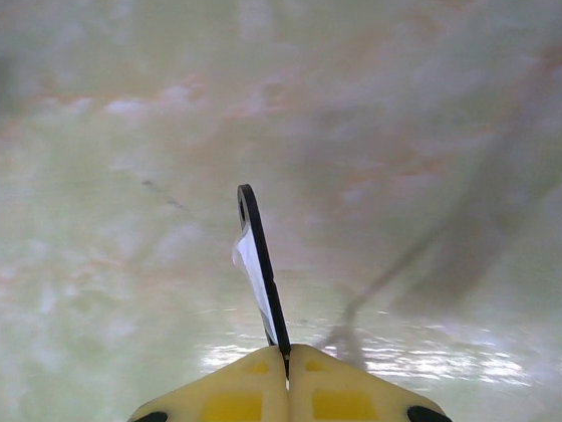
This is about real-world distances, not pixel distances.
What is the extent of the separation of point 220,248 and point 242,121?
46 millimetres

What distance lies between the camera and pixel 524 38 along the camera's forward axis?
10.8 cm

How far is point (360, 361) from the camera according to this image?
0.132 metres

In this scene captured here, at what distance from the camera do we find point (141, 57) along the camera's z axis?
0.469 feet

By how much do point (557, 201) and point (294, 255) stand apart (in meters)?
0.080

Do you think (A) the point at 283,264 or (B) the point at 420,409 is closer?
(B) the point at 420,409

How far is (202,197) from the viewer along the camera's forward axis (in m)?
0.143

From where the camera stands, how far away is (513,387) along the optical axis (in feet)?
0.391

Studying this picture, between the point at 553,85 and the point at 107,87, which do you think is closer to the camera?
the point at 553,85

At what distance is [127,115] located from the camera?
0.484 feet

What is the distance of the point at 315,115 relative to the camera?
12.7 cm

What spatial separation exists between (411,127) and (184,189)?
8.2cm

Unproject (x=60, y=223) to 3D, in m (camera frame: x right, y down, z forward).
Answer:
(-0.093, 0.005, 0.163)

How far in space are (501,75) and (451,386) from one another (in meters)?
0.096

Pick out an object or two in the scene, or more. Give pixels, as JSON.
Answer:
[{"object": "slim black key", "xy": [261, 263]}]

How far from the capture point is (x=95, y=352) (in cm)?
16.7

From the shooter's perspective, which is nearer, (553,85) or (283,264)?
(553,85)

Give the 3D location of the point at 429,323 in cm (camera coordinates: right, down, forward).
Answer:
(4.7, 3.6, 12.4)
